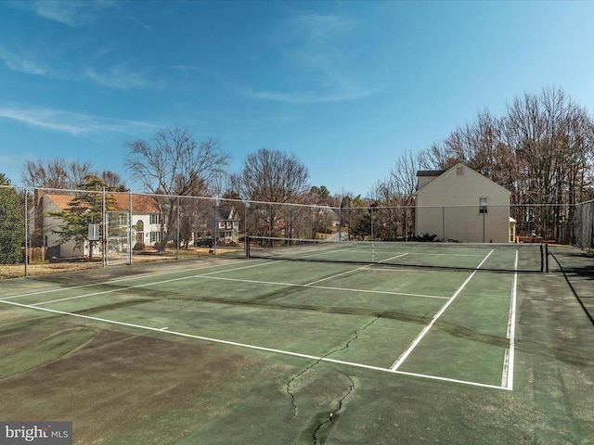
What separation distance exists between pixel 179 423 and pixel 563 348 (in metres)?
5.66

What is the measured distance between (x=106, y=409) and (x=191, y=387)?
0.92 m

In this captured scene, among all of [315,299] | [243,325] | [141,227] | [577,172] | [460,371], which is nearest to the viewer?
[460,371]

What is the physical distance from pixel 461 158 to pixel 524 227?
38.9 feet

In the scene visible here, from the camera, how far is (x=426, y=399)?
4176 millimetres

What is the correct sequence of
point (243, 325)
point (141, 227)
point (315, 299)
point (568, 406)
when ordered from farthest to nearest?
point (141, 227), point (315, 299), point (243, 325), point (568, 406)

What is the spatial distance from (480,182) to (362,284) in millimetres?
25896

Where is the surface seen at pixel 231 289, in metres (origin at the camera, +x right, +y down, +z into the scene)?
(-1.94, 1.99, 11.20)

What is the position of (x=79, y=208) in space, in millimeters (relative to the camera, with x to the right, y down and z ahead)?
(-11793, -779, 20484)

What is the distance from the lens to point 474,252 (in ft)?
76.2

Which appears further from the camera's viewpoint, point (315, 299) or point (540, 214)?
point (540, 214)

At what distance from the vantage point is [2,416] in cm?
390

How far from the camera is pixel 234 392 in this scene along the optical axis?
439 cm

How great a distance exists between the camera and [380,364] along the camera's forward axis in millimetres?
5215

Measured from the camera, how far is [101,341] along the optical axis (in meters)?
6.34

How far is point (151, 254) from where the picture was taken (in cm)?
2302

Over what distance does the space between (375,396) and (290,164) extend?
4624 cm

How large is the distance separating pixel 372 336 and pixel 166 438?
396 centimetres

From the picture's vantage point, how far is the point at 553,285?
1144 centimetres

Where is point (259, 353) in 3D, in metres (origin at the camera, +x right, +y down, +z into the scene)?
(-0.57, 1.98, 5.69)

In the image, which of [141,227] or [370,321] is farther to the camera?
[141,227]

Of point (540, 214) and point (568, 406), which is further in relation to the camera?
point (540, 214)

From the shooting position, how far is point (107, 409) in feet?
13.2
